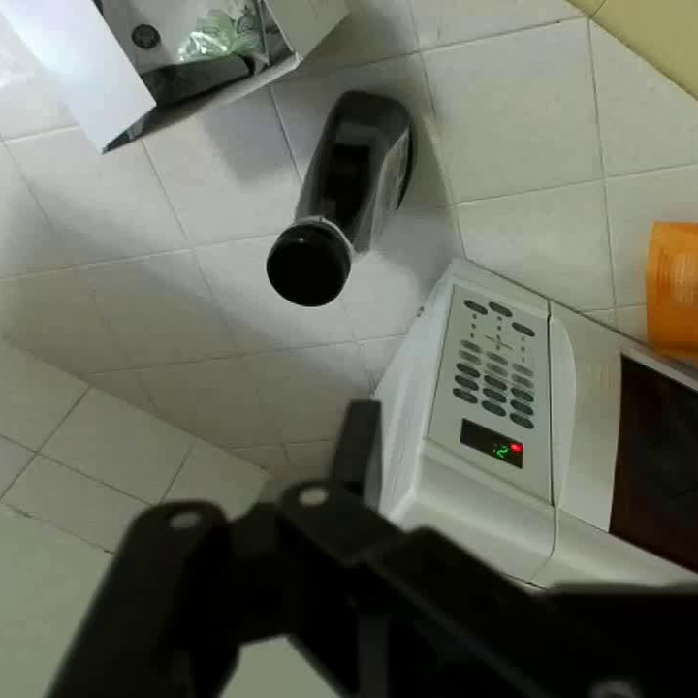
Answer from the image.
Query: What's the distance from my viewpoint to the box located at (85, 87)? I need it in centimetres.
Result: 36.9cm
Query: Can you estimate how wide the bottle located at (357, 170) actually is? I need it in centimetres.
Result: 5.0cm
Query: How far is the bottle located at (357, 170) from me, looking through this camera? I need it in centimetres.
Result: 41.0cm
